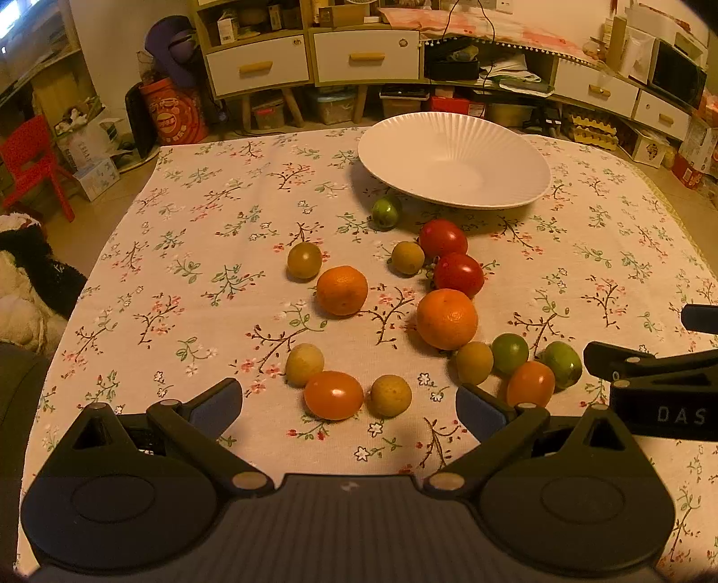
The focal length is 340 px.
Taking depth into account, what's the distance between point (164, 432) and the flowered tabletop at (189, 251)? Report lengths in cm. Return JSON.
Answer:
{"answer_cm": 27.1}
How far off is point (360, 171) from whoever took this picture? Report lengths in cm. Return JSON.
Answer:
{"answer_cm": 35.8}
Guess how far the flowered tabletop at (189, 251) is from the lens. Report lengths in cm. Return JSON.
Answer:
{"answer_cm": 30.5}
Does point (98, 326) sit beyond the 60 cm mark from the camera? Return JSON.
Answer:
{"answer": false}
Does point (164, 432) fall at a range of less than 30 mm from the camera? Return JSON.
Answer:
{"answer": false}
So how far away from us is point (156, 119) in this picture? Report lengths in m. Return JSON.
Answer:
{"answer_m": 1.066}
